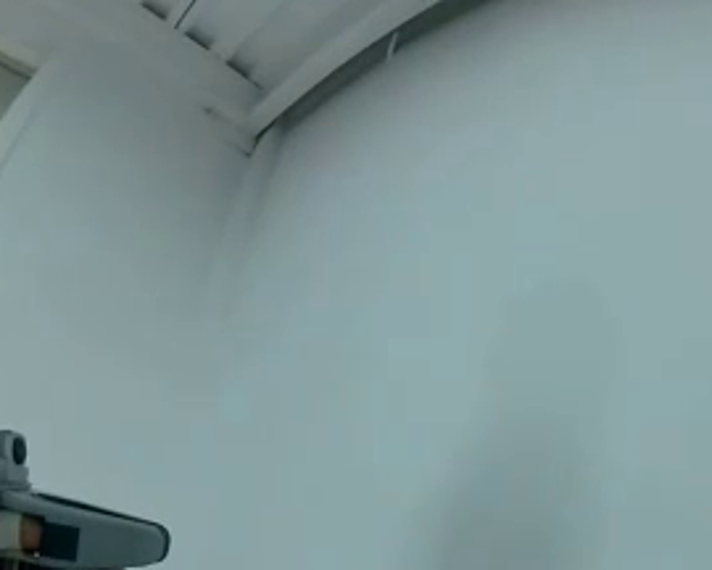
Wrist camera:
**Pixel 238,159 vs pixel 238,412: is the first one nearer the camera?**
No.

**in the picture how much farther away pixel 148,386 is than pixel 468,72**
About 0.32 meters.

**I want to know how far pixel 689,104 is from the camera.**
About 0.57 meters.

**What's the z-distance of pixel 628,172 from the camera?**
About 0.60 meters.

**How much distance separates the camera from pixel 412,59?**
About 1.44 meters.

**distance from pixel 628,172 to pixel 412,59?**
About 1.06 meters.

